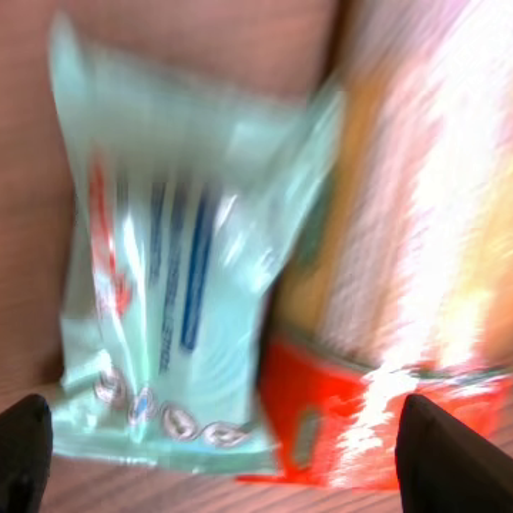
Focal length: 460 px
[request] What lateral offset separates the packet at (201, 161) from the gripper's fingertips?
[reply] Left by 3 mm
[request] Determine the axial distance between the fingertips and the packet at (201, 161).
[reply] Approximately 47 mm
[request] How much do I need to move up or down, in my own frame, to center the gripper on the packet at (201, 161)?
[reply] Up by 42 mm
